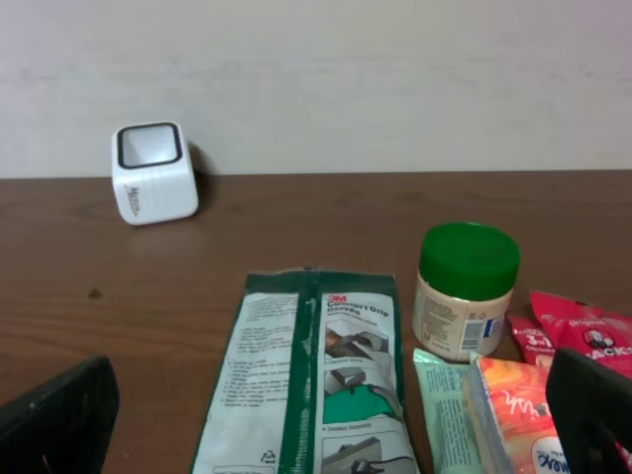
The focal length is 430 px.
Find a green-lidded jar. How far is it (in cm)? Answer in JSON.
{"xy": [470, 252], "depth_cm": 28.9}
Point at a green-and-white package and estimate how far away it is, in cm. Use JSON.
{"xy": [453, 445], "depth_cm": 23.4}
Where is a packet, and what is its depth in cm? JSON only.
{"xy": [304, 416], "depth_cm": 26.1}
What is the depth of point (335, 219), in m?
0.51
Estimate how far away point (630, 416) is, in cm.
7.0
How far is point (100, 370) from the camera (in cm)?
8.7
